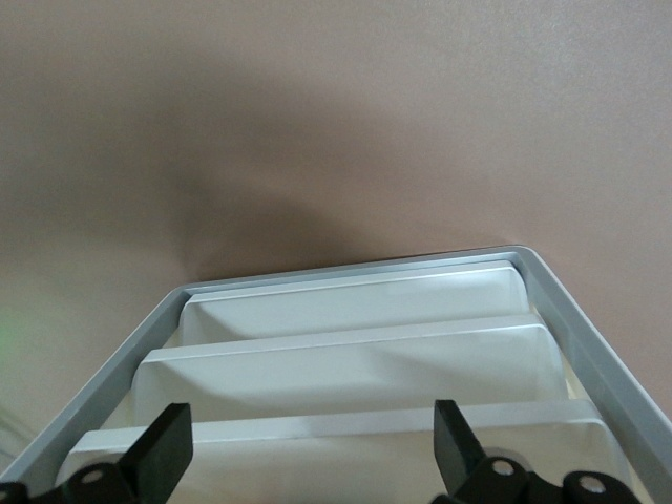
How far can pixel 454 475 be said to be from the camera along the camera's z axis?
121mm

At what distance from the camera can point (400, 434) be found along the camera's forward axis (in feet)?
0.571

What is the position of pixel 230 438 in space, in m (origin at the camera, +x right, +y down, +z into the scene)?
(-0.051, 0.085, 0.189)

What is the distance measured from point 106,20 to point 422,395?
31.1cm

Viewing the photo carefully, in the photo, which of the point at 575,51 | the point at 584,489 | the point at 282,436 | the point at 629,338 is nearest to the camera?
the point at 584,489

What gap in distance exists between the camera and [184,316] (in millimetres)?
313

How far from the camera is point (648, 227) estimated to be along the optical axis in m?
0.282

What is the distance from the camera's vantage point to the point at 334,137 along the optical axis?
279mm

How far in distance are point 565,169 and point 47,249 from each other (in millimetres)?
415

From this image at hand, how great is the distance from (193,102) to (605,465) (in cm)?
30.2

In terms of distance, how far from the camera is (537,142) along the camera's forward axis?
0.265 meters

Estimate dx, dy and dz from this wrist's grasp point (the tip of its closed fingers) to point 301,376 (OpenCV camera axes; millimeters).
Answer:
(-13, 12, 89)

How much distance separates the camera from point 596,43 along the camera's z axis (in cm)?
23.6

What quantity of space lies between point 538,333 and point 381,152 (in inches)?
5.93

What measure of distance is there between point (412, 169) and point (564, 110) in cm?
10.1

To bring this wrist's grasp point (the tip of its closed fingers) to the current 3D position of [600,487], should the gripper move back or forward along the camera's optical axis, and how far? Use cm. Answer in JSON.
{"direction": "back", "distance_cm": 7.2}

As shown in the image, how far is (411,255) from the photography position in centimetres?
31.4

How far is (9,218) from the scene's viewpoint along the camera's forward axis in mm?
339

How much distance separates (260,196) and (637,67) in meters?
0.254

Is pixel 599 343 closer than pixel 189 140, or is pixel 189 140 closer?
pixel 599 343

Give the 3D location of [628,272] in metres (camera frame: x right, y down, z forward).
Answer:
(0.215, 0.012, 0.299)

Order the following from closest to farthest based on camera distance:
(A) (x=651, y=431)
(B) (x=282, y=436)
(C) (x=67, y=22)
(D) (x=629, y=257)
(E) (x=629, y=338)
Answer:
(A) (x=651, y=431) < (B) (x=282, y=436) < (C) (x=67, y=22) < (D) (x=629, y=257) < (E) (x=629, y=338)

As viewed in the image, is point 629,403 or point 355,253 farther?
point 355,253

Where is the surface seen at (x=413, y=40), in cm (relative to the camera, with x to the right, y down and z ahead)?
(4.5, -13.2, 24.7)

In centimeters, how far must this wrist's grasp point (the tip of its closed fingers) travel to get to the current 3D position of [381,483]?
6.2

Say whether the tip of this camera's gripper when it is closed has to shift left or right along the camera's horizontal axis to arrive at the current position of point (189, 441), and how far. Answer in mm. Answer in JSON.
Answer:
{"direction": "left", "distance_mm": 45}

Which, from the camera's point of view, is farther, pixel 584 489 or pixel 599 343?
pixel 599 343
